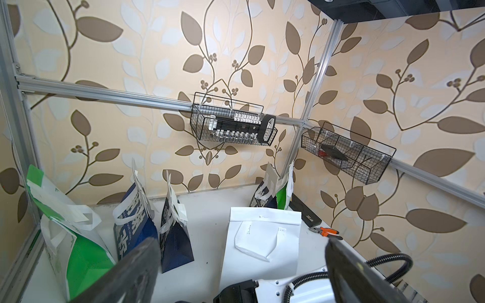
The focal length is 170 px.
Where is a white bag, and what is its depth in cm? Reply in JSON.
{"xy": [263, 229], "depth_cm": 51.1}
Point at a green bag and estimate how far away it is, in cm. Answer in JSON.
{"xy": [81, 259], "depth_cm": 40.5}
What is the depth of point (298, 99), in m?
1.019
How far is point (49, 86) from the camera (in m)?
0.491
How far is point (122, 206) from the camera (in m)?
0.534
